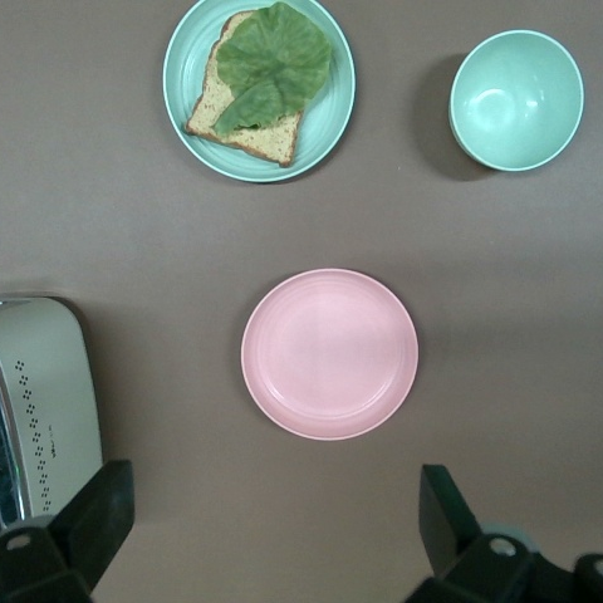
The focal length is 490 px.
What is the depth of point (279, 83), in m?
0.495
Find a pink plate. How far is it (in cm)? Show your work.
Position in the image: (331, 344)
Edge pixels: (241, 354), (417, 354)
Size in the image = 417 - 241 = 176 px
True size: about 20.0 cm
Depth = focal length * true size / size in the image = 490 * 20.0 / 176 = 55.7 cm
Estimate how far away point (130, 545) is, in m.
0.598
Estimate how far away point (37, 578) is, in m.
0.094
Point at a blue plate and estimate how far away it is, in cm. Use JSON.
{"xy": [196, 34], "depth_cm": 50.5}
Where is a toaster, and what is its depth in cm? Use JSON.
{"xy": [0, 432], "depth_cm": 39.0}
